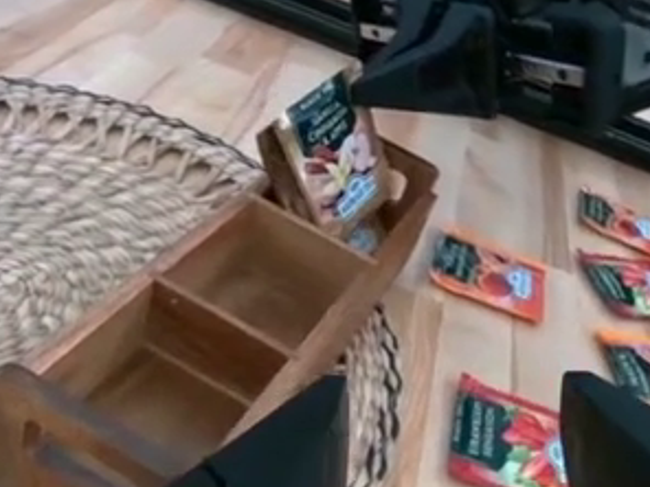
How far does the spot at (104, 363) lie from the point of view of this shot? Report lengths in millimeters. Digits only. 277
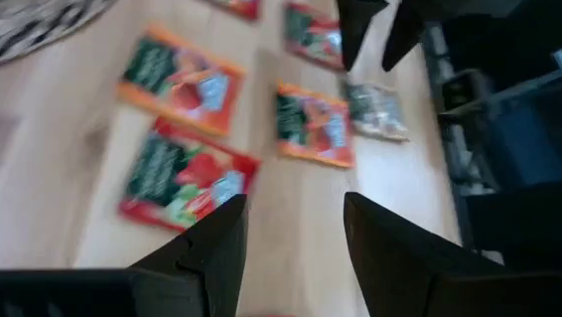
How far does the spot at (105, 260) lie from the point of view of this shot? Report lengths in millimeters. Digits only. 161
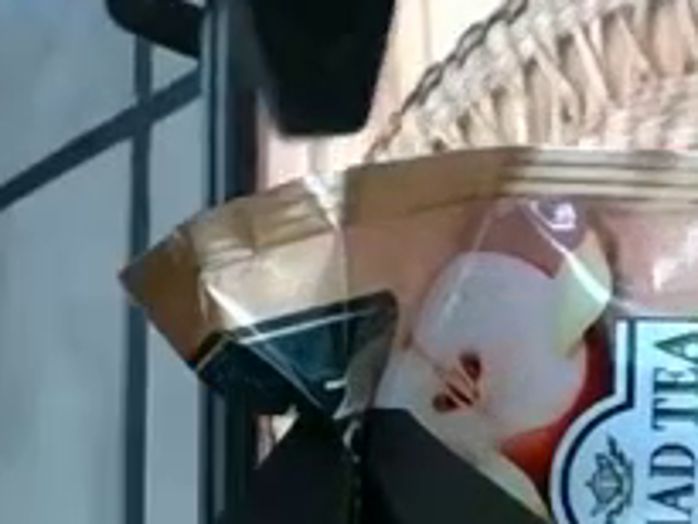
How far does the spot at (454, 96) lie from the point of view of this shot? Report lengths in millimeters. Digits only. 438
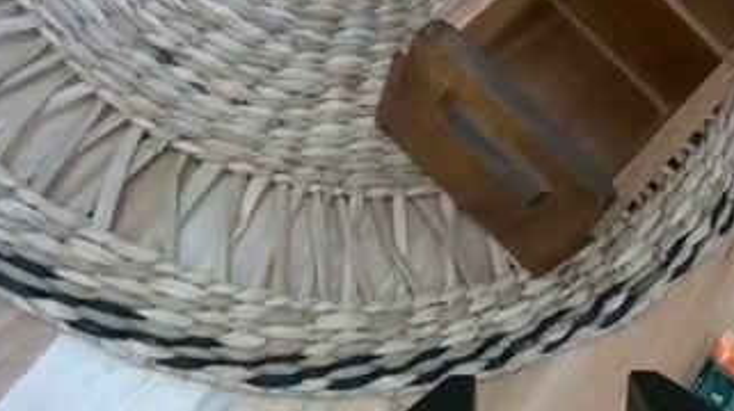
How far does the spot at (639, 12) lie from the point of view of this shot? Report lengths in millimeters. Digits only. 245
